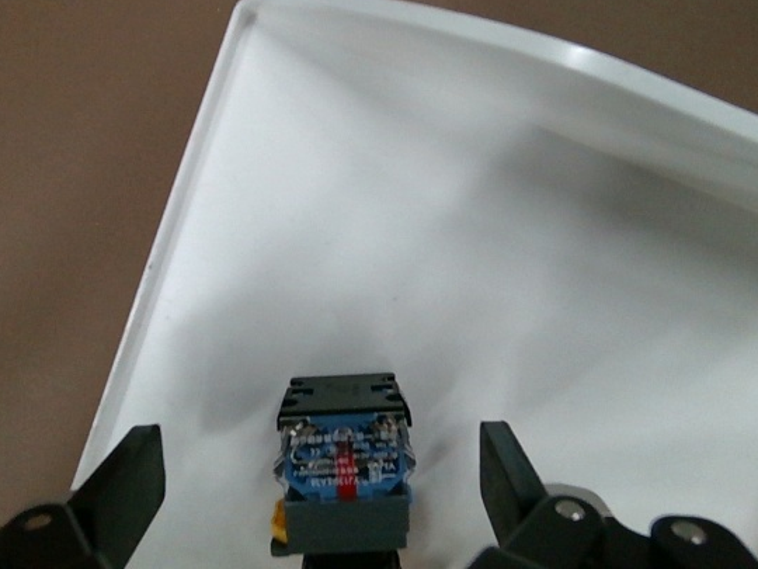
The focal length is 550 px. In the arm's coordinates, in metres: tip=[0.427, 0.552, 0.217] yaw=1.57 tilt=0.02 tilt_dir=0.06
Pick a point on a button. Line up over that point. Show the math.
Button: at (341, 462)
Where the gripper would land: (321, 431)
Offset right in the image ≈ 0.007 m
Offset up in the image ≈ -0.002 m
Image right, in the arm's axes = (cos(yaw), sin(yaw)) = (cos(1.57), sin(1.57)) = (0.001, 1.000)
Image up, in the arm's axes = (-sin(yaw), cos(yaw)) = (-1.000, 0.001)
Move = offset right · image right + offset up · image up = 0.007 · (0.001, 1.000) + (-0.002) · (-1.000, 0.001) = (0.002, 0.007) m
Goal = tip + move = (0.427, 0.552) + (0.002, 0.007) = (0.429, 0.559) m
Length of the move = √(0.002² + 0.007²) = 0.007 m
Already lined up (within 0.02 m)? 0.007 < 0.02, so yes
